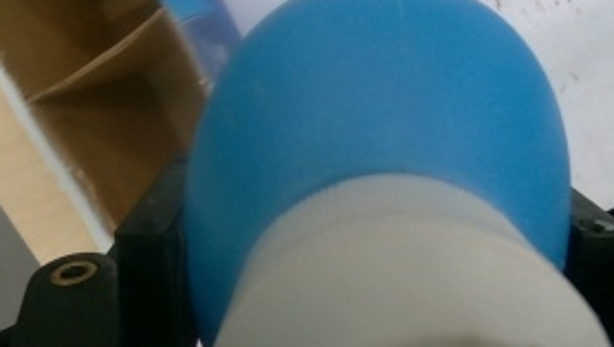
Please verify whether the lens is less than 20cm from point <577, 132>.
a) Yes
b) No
b
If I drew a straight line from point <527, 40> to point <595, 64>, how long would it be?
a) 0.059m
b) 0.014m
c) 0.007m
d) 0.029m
a
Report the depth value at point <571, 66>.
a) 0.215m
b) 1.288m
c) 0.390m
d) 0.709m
c
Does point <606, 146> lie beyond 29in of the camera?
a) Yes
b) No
b
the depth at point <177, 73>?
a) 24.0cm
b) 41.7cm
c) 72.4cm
b
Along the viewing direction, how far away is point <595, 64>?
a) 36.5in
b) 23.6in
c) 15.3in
c
